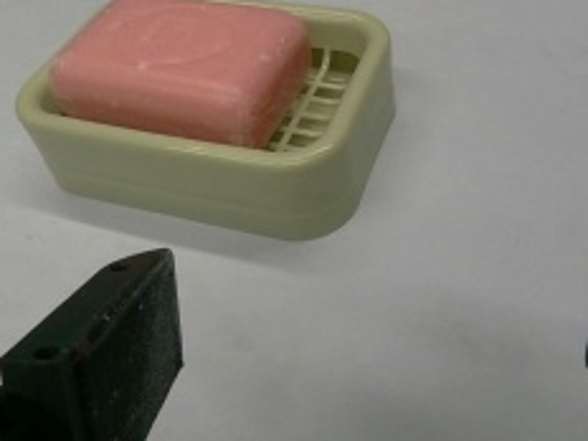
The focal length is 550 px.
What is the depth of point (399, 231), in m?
0.183
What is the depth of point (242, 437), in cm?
14.9
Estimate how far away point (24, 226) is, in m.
0.199
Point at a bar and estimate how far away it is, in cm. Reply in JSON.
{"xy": [181, 67], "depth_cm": 17.4}
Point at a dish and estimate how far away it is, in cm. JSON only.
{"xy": [221, 186], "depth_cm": 17.4}
